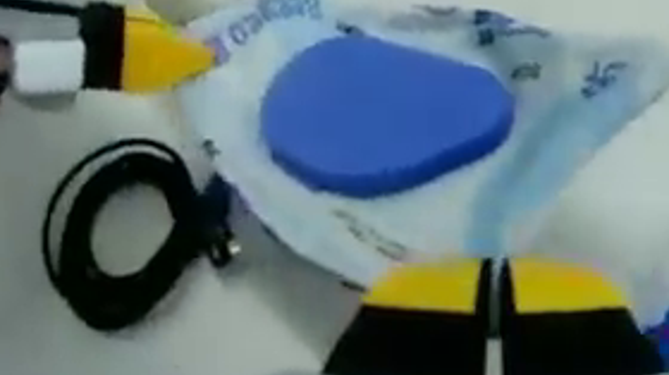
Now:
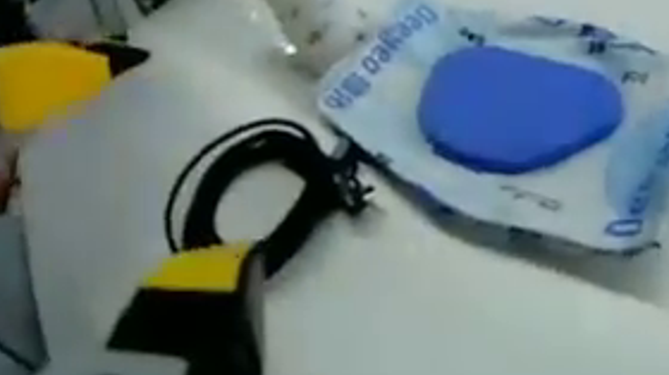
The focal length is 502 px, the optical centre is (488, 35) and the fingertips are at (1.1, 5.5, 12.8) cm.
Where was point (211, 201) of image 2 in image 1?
[86, 221]
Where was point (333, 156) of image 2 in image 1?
[202, 192]
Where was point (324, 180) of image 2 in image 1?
[194, 224]
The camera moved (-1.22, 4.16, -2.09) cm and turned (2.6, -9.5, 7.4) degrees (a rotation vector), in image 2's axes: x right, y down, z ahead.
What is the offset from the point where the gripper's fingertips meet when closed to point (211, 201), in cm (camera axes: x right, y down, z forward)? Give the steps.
In image 1: (86, 221)
Lens distortion: too large to triangulate
Depth by eye ≈ 24.5 cm
Right of the camera ≈ -15.9 cm
Down from the camera ≈ 9.6 cm
Offset = (right, down, depth) - fingertips = (-15.9, 9.6, 24.5) - (1.1, 5.5, 12.8) = (-17.0, 4.1, 11.7) cm
Between the fingers? no
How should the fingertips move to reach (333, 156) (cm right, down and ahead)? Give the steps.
In image 1: (202, 192)
Lens distortion: too large to triangulate
Depth by eye ≈ 24.7 cm
Right of the camera ≈ -8.1 cm
Down from the camera ≈ 6.3 cm
Offset = (right, down, depth) - fingertips = (-8.1, 6.3, 24.7) - (1.1, 5.5, 12.8) = (-9.2, 0.8, 11.9) cm
Between the fingers? no
